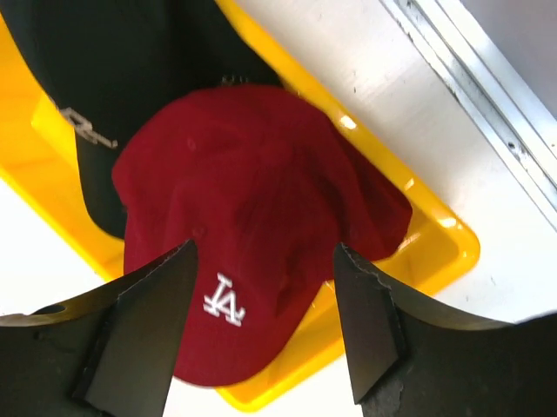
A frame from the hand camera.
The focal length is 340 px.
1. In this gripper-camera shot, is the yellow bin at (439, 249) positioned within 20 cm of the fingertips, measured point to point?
Yes.
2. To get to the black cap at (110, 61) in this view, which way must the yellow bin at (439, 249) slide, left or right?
Left.
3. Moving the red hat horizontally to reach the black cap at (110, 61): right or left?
Left.
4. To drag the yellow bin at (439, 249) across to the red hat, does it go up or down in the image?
Up.
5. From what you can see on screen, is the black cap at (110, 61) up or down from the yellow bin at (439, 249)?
Up.
